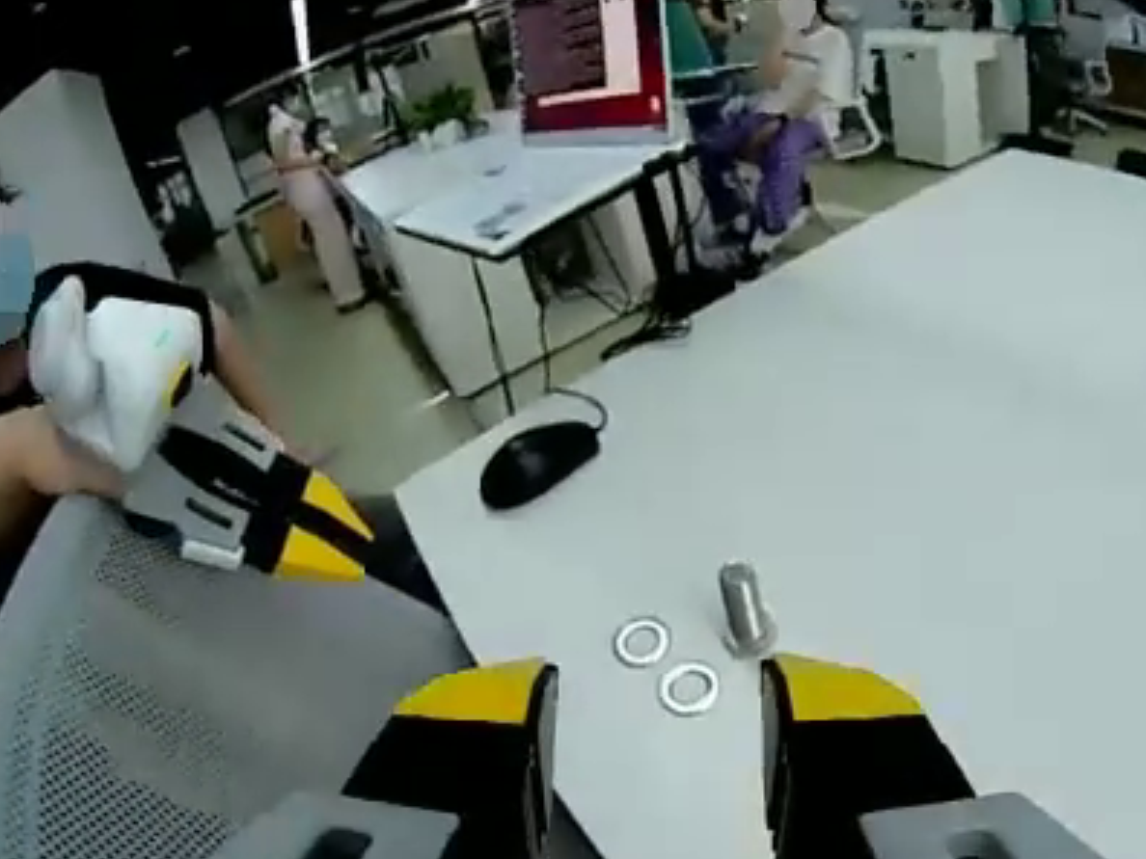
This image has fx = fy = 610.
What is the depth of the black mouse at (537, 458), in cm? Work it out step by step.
Actual size ≈ 10.7 cm
Opposite edges: (482, 492), (591, 426)
Apparent size = √((591 − 482)² + (492 − 426)²) = 127 px
Distance from the camera = focal length × actual size / apparent size = 610 × 10.7 / 127 = 51.4 cm
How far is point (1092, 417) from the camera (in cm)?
38.1
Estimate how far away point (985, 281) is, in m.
0.57
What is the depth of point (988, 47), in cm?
246.1
